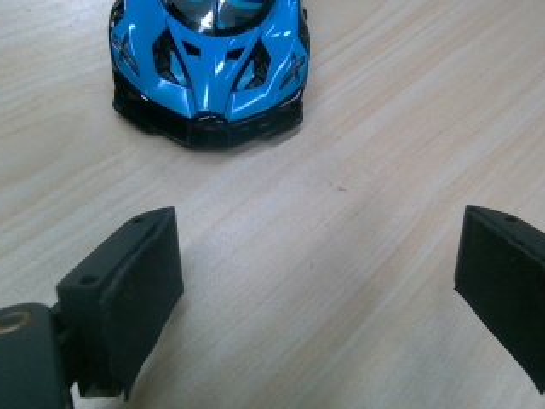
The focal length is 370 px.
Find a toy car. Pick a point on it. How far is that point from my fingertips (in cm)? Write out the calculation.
Where the fingertips would meet: pixel (314, 229), depth ≈ 11.4 cm
Toy car: pixel (210, 65), depth ≈ 12.2 cm
Ahead = object depth − fingertip depth = 12.2 − 11.4 = 0.8 cm
Right of the fingertips ≈ -3.4 cm
Down from the fingertips ≈ -5.4 cm
Total distance = √(ahead² + right² + down²) = √(0.8² + (-3.4)² + (-5.4)²) = 6.4 cm
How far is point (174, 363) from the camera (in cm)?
10.1
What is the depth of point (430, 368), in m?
0.11
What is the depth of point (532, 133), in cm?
16.9
